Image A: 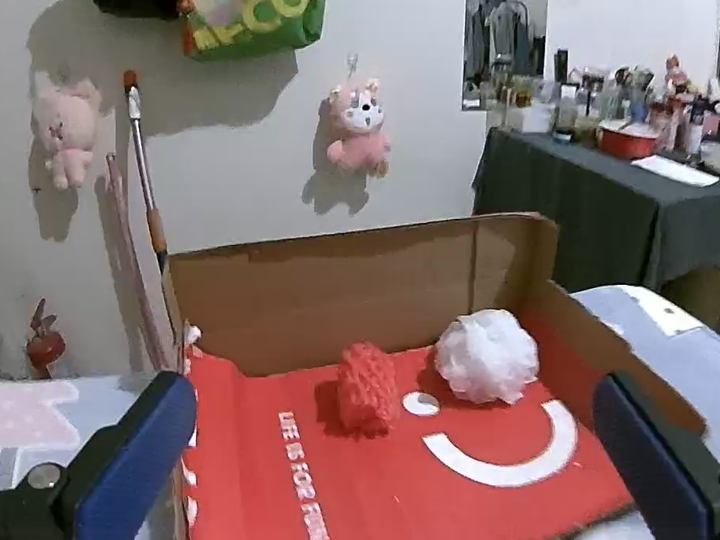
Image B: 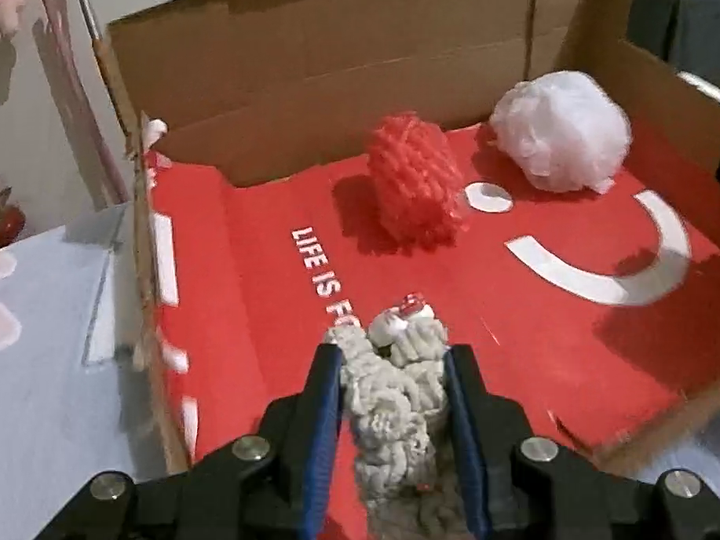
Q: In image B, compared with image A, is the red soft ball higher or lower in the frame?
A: Higher.
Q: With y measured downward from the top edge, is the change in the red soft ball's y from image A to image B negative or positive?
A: Negative.
